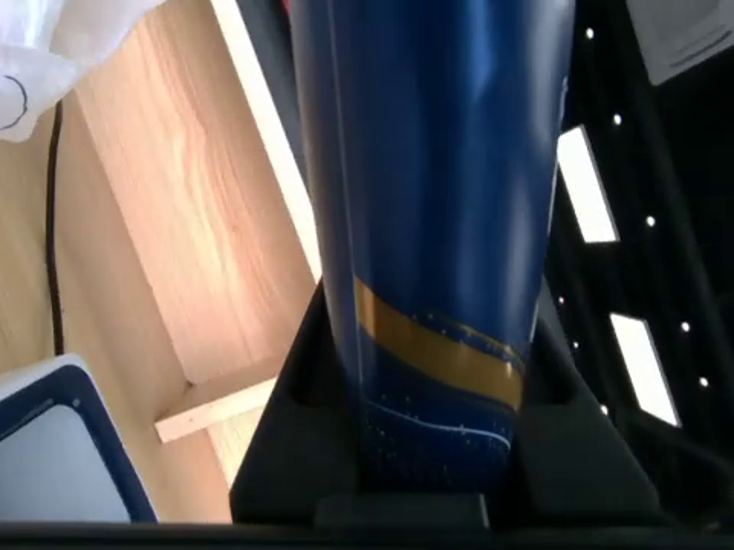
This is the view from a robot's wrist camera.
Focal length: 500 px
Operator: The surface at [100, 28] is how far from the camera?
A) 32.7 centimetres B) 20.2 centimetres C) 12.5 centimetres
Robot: B)
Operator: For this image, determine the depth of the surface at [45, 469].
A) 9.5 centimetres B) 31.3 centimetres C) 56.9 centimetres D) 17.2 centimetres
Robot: D)
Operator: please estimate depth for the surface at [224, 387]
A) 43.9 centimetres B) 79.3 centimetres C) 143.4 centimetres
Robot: A)
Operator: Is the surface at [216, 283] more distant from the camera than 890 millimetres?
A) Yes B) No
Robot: B)
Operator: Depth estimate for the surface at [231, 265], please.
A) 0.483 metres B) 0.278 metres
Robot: A)
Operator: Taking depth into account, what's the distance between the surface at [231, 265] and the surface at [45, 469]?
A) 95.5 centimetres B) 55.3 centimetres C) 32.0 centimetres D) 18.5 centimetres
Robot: C)
